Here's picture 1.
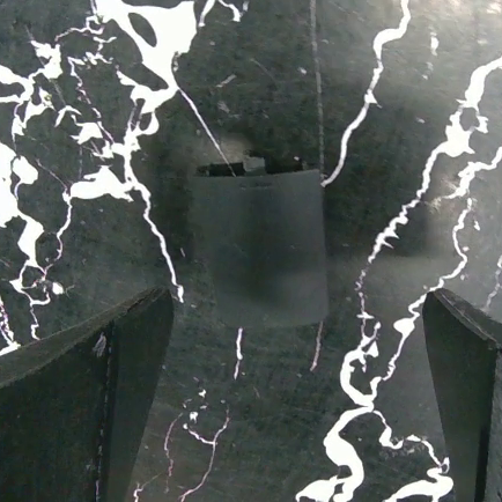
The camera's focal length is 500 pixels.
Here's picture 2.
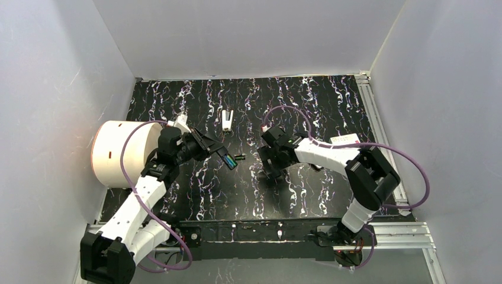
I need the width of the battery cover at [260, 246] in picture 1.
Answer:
44 mm
